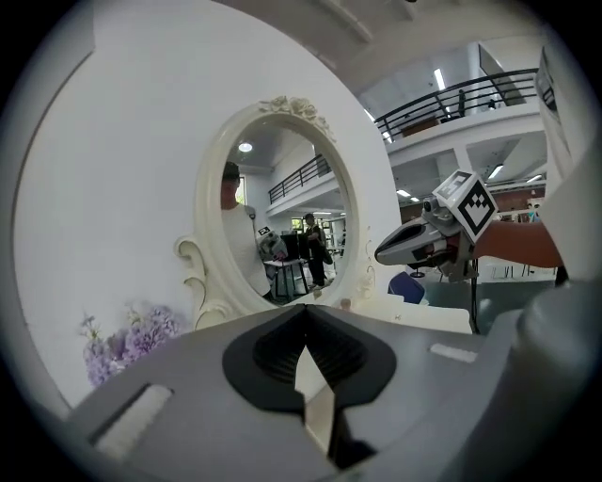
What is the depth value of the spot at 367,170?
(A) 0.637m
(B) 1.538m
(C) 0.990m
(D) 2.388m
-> A
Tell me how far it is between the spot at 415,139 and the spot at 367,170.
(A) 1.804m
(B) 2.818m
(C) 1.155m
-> B
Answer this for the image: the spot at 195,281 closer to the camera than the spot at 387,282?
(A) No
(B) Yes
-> B
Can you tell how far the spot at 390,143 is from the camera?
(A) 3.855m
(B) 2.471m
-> B
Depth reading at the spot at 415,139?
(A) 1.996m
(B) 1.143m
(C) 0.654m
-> A
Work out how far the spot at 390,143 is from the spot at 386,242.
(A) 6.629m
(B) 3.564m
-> B
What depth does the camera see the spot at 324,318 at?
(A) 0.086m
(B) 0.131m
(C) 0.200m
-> A
